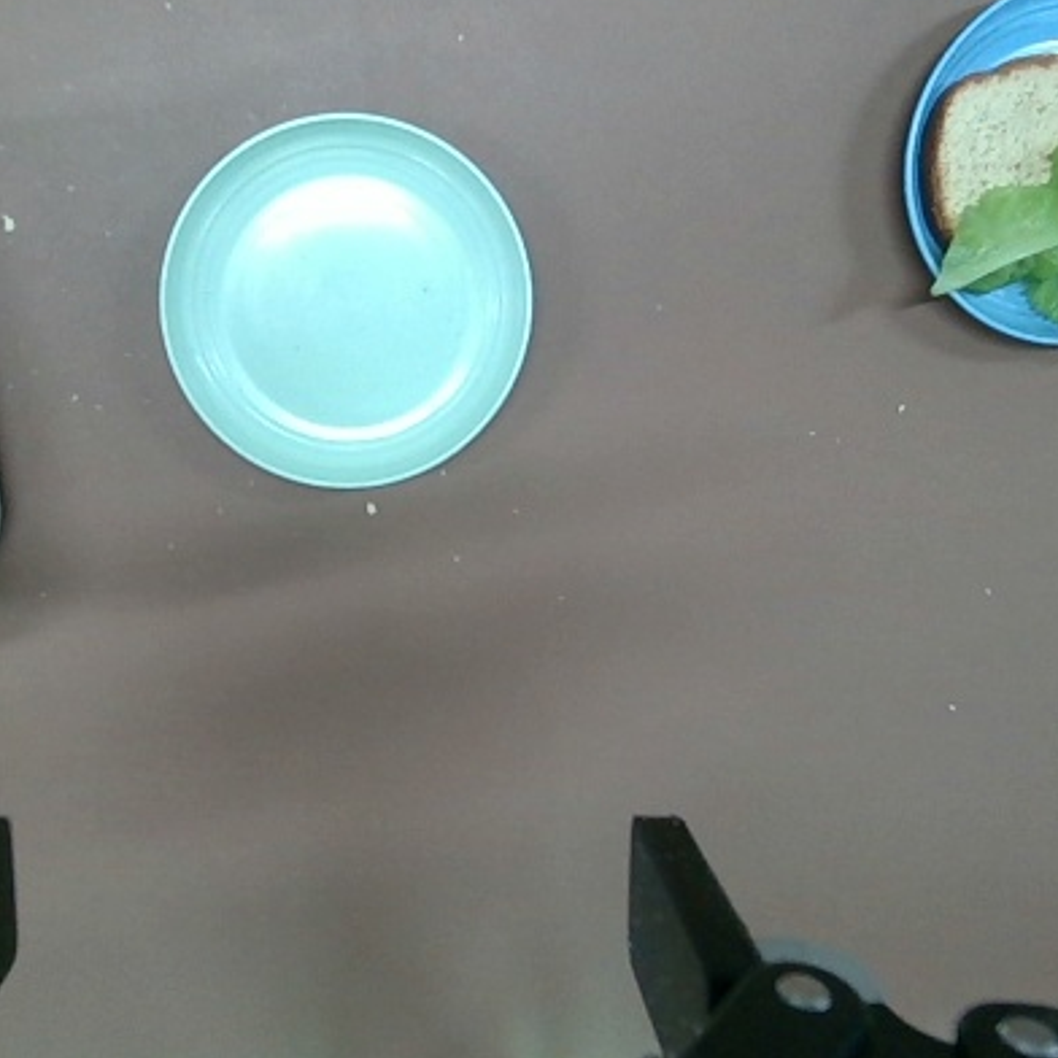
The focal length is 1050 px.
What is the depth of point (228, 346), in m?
0.575
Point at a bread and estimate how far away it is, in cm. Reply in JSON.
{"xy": [1005, 120], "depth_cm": 56.3}
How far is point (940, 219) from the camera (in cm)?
56.8
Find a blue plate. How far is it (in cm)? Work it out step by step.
Pixel: (344, 271)
Opposite edges: (345, 114), (345, 487)
Size in pixels = 487 - 114 = 373 px
Physical size: about 19.9 cm
Distance from the camera = focal length * physical size / size in pixels = 1050 * 19.9 / 373 = 56.0 cm
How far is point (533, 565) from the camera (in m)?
0.613
